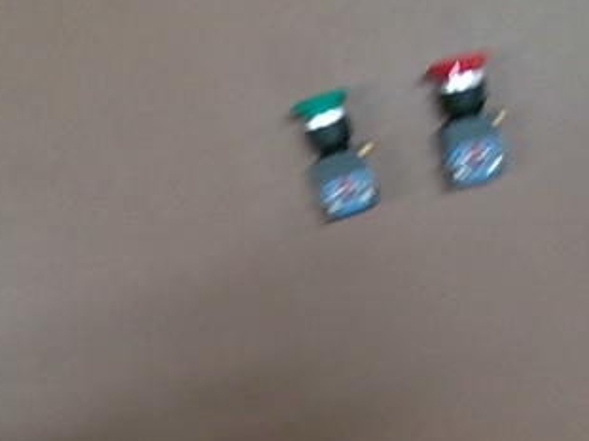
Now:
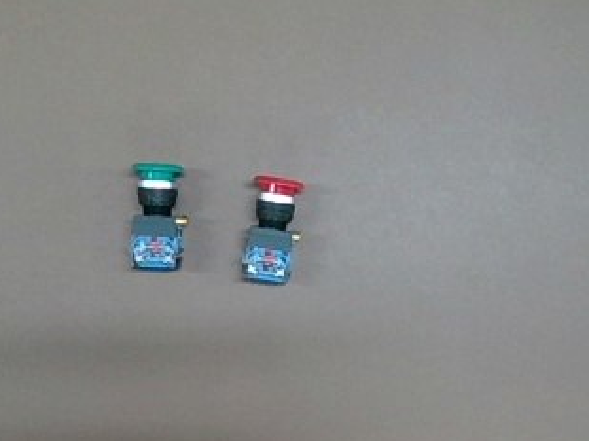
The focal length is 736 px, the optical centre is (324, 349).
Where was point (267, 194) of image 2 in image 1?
[450, 80]
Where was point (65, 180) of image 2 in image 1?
[224, 154]
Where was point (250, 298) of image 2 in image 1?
[467, 206]
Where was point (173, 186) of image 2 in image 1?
[342, 114]
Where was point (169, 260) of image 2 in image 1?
[367, 197]
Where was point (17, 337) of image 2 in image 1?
[235, 337]
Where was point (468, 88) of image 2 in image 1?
out of view
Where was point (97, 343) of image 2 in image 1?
[318, 314]
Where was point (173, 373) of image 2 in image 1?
[408, 317]
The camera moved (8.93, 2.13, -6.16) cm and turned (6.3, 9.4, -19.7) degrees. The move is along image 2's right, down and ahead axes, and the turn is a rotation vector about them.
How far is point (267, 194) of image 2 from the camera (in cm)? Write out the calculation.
Same point in image 1: (450, 80)
Lens distortion: small
With the camera's turn undone = (450, 80) rotated by (-6.3, -9.4, 19.7) degrees = (394, 207)
Disparity in x = 394 - 267 = 127 px
Pixels from centre = 394 - 324 = 70 px
Depth = (focal length × move right - pixels from centre × move ahead) / disparity = (736 × 8.93 - 70 × (-6.16)) / 127 = (6572.48 - (-431.2)) / 127 = 7003.68 / 127 = 55.1 cm
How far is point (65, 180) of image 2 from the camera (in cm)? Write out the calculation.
Same point in image 1: (224, 154)
Lens distortion: small
With the camera's turn undone = (224, 154) rotated by (-6.3, -9.4, 19.7) degrees = (163, 190)
Disparity in x = 163 - 65 = 98 px
Pixels from centre = 163 - 324 = -161 px
Depth = (focal length × move right - pixels from centre × move ahead) / disparity = (736 × 8.93 - (-161) × (-6.16)) / 98 = (6572.48 - 991.76) / 98 = 5580.72 / 98 = 56.9 cm
